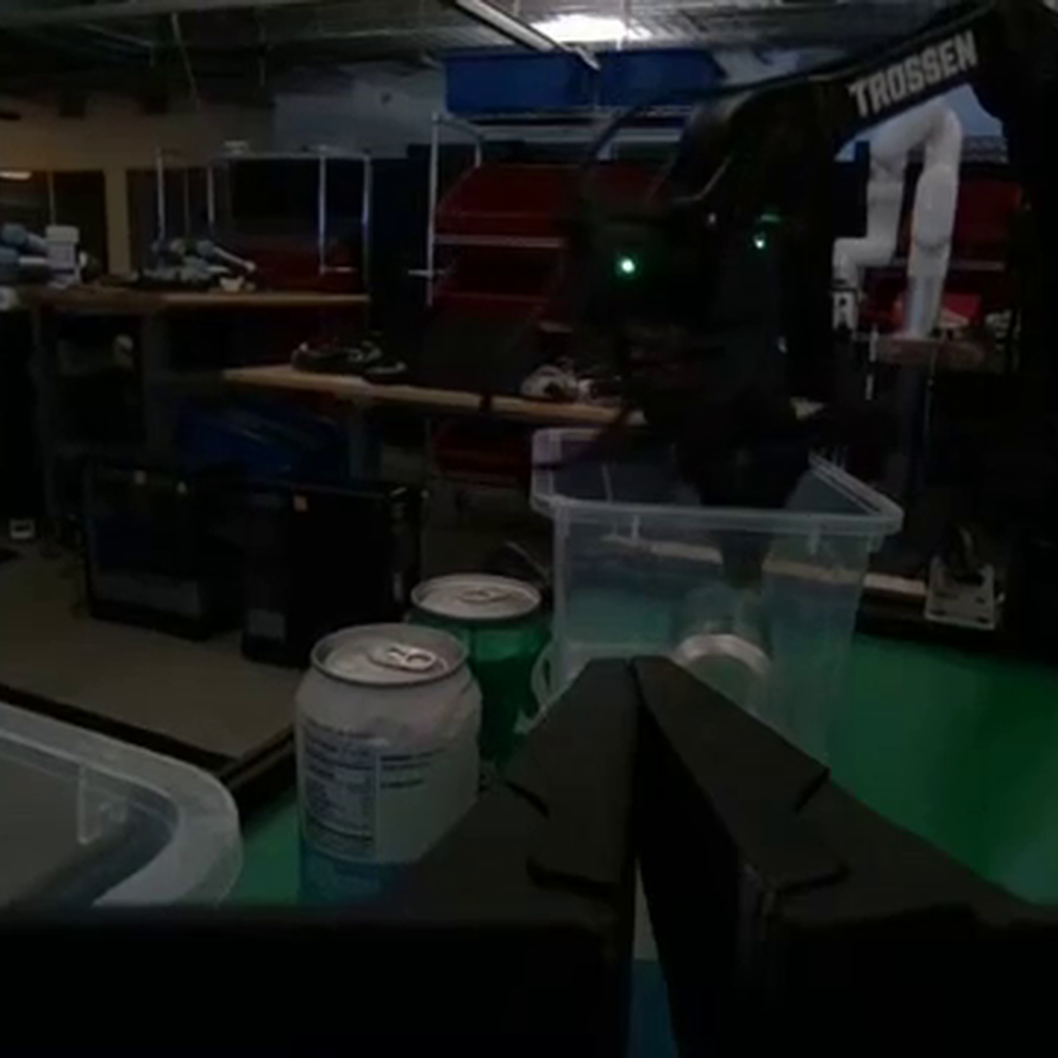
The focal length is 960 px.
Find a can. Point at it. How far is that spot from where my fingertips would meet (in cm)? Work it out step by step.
Where the fingertips would meet: pixel (622, 706), depth ≈ 11.0 cm
Can: pixel (386, 692), depth ≈ 31.1 cm
Forward = object depth - fingertip depth = 31.1 - 11.0 = 20.1 cm
Right of the fingertips ≈ -5.8 cm
Down from the fingertips ≈ 3.1 cm
Total distance = sqrt(forward^2 + right^2 + down^2) = sqrt(20.1^2 + (-5.8)^2 + 3.1^2) = 21.1 cm
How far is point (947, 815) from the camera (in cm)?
47.9
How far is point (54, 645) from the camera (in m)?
2.832
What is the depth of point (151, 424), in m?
3.441
